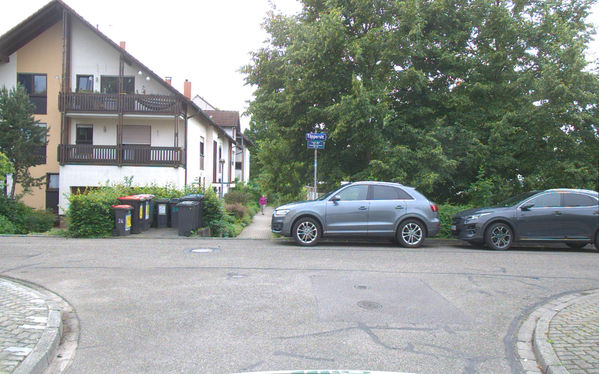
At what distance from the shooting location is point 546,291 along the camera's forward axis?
7.52 meters

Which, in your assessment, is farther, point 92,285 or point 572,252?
point 572,252

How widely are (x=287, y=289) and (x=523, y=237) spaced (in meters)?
7.54

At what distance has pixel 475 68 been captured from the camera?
60.6ft

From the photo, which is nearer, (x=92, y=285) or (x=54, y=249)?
(x=92, y=285)

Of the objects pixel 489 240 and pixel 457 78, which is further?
pixel 457 78

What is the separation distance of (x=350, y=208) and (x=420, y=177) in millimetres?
4442

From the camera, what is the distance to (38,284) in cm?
772

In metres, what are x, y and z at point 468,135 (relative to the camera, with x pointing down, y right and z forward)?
(-1.52, 5.37, 16.46)

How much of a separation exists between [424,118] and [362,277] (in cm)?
1088

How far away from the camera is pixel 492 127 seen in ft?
55.7

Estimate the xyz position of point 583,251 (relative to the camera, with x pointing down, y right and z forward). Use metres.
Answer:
(1.53, 6.61, 11.93)

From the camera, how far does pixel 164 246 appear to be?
38.8 ft

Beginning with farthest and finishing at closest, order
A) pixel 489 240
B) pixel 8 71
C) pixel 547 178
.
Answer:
pixel 8 71, pixel 547 178, pixel 489 240

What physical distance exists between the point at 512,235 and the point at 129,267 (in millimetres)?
8765

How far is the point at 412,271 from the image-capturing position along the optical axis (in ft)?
29.3

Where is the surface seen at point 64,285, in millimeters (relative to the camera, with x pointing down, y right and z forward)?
(1476, -3666, 7684)

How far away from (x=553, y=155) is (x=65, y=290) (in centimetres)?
1530

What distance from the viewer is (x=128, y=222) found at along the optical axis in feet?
47.7

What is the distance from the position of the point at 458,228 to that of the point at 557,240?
7.67 feet

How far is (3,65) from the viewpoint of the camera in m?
29.3

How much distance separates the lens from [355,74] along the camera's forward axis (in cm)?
1651

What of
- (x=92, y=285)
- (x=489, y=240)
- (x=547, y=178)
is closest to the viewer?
(x=92, y=285)
